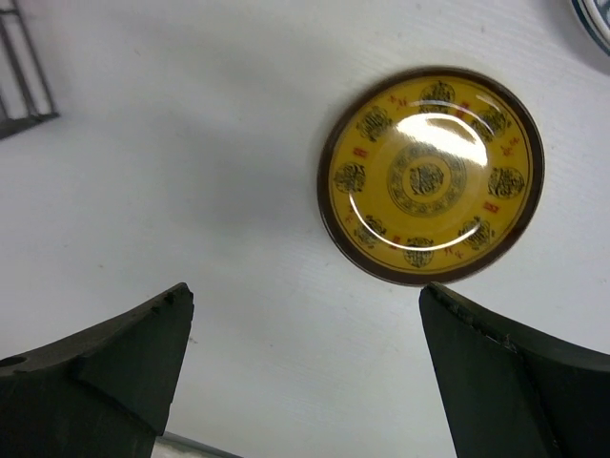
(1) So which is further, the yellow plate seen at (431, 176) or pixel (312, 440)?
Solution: Pixel (312, 440) is deeper.
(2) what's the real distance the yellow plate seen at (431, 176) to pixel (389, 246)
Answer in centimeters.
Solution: Approximately 5.9cm.
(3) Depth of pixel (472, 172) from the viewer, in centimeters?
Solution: It's about 25.9cm away.
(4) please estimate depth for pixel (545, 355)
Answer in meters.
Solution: It's about 0.075m away.
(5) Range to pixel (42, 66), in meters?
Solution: Somewhere near 0.256m.
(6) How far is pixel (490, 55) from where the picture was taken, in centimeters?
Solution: That's 23.5cm.
